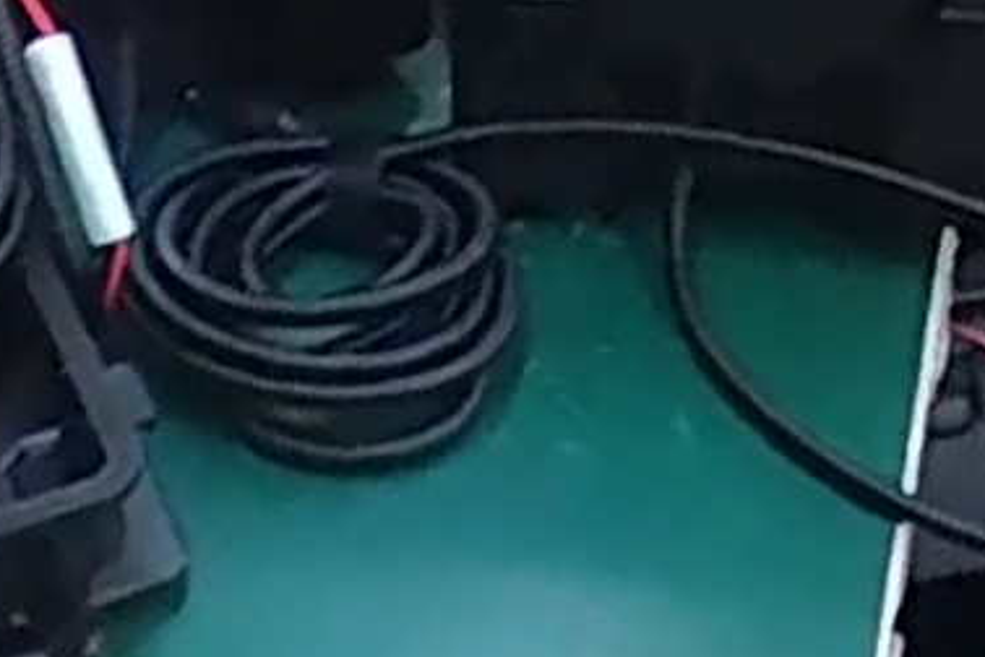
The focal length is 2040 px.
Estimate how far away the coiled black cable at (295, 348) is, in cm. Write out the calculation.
Opposite edges: (129, 303), (523, 303)
Real span ≈ 10.7 cm
Span in pixels = 523 - 129 = 394 px
Distance = focal length * real span / span in pixels = 2040 * 10.7 / 394 = 55.4 cm
